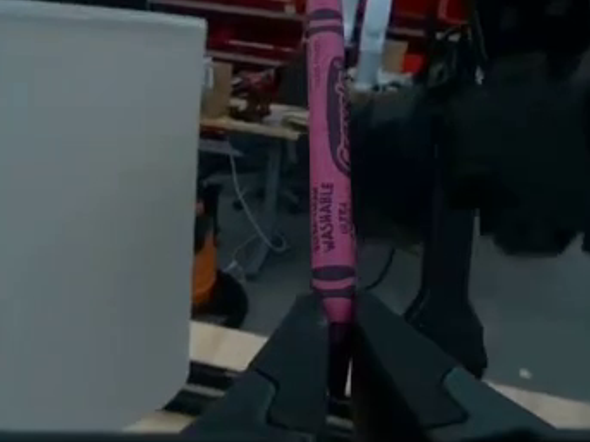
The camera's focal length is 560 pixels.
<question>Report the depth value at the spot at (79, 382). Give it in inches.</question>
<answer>It's roughly 13.0 inches from the lens.</answer>
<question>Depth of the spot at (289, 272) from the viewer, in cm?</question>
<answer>288.9 centimetres from the camera.</answer>
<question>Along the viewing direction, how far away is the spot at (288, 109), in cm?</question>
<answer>300.7 centimetres, roughly.</answer>
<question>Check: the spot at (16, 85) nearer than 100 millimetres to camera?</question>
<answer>no</answer>
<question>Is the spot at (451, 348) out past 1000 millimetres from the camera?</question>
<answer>no</answer>
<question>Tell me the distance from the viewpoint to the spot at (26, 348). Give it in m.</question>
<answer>That's 0.317 metres.</answer>
